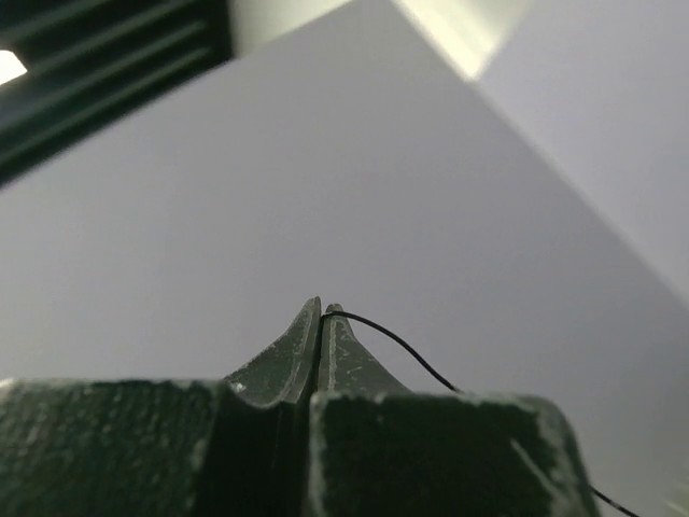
Comparing the surface at <148, 61> with the surface at <143, 185>, the object at greater depth is the surface at <148, 61>.
The surface at <24, 133> sits 226.4 cm from the camera.
Relative to the camera, the surface at <196, 357> sits at a depth of 69.1 cm.
